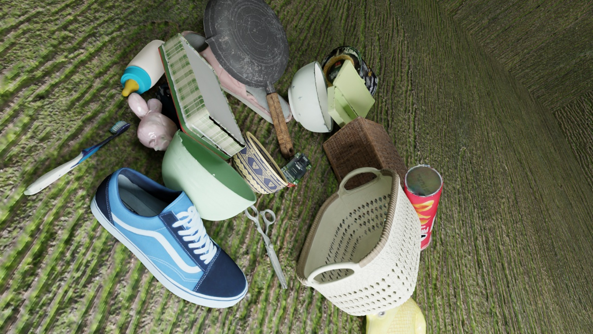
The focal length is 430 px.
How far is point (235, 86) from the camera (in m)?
0.831
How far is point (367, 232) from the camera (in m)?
0.651
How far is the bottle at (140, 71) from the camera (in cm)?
69.9
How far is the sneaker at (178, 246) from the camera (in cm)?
54.7
